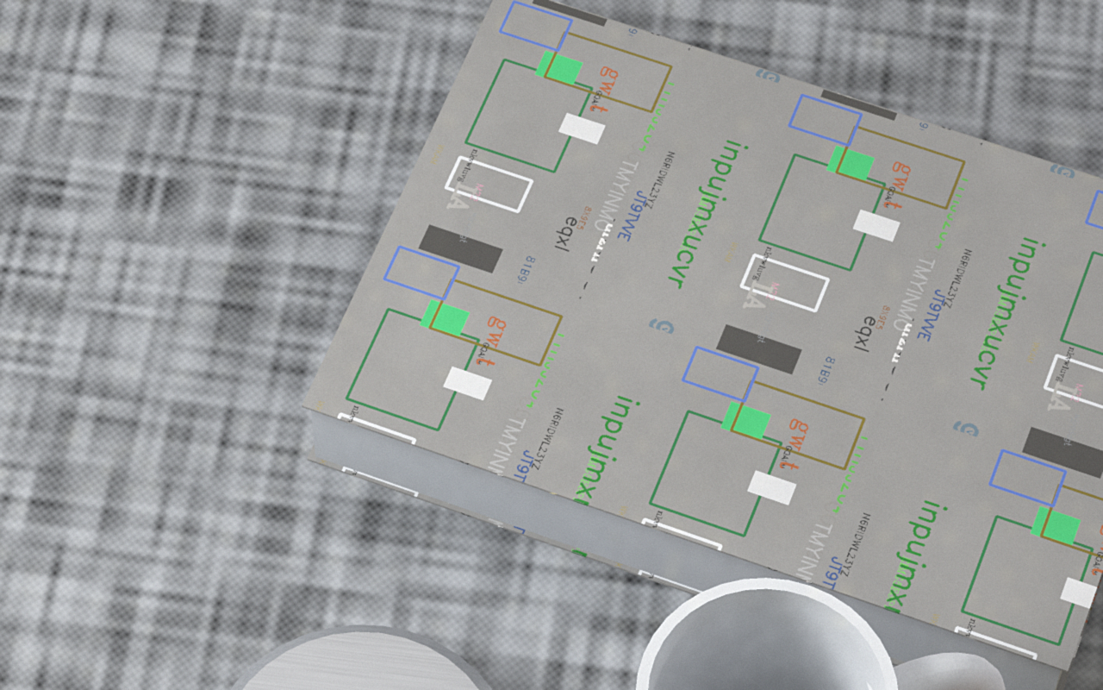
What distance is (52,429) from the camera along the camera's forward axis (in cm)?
112.2

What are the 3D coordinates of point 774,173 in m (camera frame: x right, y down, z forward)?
(0.065, -0.050, 1.127)

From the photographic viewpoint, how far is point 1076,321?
43.48 inches

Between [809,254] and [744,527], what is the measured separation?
90 millimetres

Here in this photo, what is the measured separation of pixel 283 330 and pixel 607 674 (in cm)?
14.5

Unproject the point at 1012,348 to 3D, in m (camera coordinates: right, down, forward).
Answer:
(0.131, 0.001, 1.100)

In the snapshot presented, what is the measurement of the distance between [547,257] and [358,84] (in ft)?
0.34

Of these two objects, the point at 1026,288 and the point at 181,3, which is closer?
the point at 1026,288

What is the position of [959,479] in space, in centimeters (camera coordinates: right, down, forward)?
(11.4, 3.8, 107.9)

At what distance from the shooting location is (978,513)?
1.07m

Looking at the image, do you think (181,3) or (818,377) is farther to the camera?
(181,3)

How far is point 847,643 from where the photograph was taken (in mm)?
982

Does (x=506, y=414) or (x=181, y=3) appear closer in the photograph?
(x=506, y=414)

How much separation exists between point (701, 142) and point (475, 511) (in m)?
0.13

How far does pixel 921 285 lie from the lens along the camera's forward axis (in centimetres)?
110.9

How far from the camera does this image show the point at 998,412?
3.575 ft

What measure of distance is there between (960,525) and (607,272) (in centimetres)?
12.6

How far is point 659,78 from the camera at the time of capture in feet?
3.75

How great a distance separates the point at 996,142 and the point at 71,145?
28.0 centimetres

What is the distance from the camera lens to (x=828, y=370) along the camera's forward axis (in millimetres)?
1096

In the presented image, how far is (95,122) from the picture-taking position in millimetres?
1173
